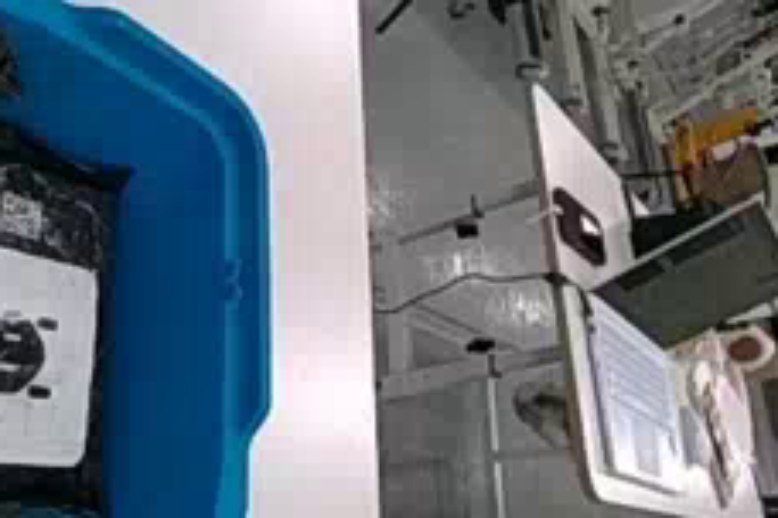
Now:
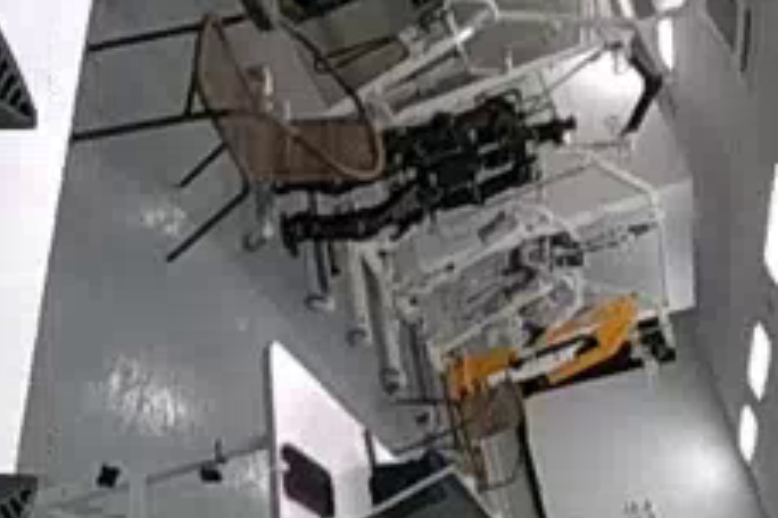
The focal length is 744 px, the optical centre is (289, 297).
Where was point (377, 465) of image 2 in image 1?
[636, 218]
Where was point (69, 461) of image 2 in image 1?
hidden
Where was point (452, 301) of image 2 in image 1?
[679, 60]
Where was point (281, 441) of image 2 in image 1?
[552, 186]
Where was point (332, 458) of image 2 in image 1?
[600, 206]
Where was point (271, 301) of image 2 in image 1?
[480, 72]
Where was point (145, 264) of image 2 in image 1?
hidden
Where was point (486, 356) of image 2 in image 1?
[715, 123]
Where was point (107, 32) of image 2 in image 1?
out of view
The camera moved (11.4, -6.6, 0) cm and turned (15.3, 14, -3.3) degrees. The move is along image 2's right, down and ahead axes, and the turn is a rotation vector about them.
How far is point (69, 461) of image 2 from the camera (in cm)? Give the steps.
Same point in image 1: hidden, so can't triangulate
Depth by eye ≈ 177.7 cm
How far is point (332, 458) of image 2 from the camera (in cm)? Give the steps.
Same point in image 1: (600, 206)
Lens distortion: small
With the camera's turn undone = (600, 206) rotated by (-15.3, -14, 3.3) degrees = (402, 418)
Parallax in x = 402 - 332 = 70 px
Pixels from centre = 402 - 289 = 113 px
Depth = (focal length * move right - pixels from centre * move ahead) / parallax = (744 * 11.4 - 113 * 0) / 70 = (8481.6 - 0) / 70 = 8481.6 / 70 = 121.2 cm
